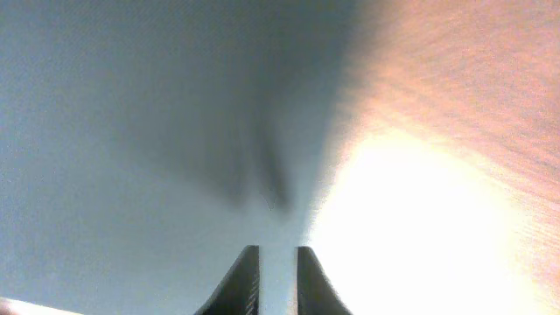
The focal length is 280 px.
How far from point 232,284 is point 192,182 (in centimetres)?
14.8

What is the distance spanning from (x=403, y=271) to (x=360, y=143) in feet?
0.36

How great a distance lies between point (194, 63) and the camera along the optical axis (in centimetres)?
17.6

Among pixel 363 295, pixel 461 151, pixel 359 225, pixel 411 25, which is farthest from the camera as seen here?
pixel 363 295

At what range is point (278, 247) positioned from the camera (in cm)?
21.9

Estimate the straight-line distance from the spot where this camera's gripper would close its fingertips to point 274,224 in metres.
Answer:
0.12

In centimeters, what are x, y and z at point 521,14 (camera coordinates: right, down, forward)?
(13.2, -7.7, 15.2)

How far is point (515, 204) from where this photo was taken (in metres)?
0.19

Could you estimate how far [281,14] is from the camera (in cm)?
16.3

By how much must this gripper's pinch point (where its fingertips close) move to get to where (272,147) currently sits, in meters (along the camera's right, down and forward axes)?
(-0.003, -0.041, 0.099)

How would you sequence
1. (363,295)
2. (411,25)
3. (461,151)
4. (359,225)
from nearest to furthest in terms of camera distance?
(411,25) < (461,151) < (359,225) < (363,295)

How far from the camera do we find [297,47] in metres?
0.17

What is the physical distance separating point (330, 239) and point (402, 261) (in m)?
0.06

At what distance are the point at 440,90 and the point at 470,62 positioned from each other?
21mm

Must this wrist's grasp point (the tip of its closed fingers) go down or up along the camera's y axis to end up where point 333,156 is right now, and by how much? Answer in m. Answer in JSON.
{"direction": "up", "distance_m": 0.035}

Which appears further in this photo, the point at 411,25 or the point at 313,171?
the point at 313,171

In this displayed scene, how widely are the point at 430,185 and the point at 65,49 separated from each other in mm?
247

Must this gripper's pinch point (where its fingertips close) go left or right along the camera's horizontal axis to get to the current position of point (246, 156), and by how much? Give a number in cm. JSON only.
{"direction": "left", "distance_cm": 2.1}

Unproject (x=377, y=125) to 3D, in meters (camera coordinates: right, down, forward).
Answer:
(0.063, -0.019, 0.178)

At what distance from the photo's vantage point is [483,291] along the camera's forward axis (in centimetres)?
21.5

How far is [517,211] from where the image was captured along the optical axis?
0.19 metres

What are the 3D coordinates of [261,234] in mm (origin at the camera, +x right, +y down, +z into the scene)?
(-12, 60, 218)

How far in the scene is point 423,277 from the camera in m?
0.21

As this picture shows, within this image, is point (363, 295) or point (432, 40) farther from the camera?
point (363, 295)

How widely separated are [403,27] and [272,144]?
104mm

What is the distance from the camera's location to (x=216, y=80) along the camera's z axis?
0.18 m

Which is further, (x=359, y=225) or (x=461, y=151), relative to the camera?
(x=359, y=225)
